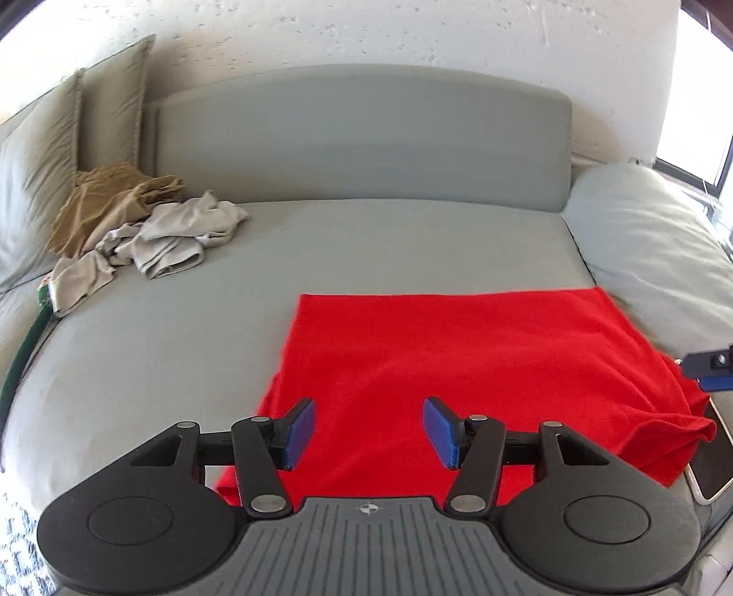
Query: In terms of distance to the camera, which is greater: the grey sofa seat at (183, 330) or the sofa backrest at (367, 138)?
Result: The sofa backrest
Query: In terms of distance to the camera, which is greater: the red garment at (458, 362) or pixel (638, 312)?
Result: Pixel (638, 312)
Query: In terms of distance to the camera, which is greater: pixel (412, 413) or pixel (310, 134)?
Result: Pixel (310, 134)
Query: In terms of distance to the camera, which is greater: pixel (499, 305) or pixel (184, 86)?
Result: Pixel (184, 86)
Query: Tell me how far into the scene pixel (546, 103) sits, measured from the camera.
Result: 0.490 meters
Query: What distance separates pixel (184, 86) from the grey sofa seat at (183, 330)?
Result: 0.682 meters
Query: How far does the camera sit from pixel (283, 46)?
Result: 0.542 meters
